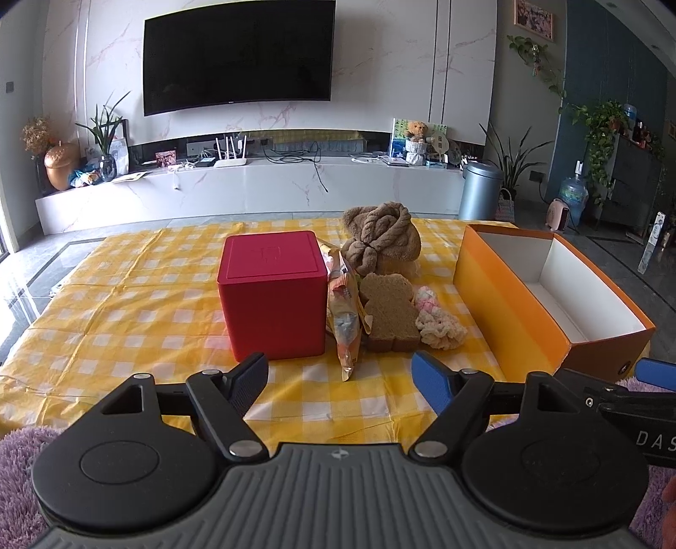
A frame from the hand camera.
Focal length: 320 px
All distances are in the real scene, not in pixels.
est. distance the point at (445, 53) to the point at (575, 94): 4.1 ft
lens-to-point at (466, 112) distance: 6.0 ft
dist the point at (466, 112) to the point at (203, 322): 7.1 ft
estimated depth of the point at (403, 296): 1.3 ft
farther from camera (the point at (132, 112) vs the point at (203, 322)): The point at (132, 112)
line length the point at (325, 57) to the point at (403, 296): 5.6 ft
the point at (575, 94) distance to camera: 5.5 ft
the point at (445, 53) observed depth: 5.2 ft
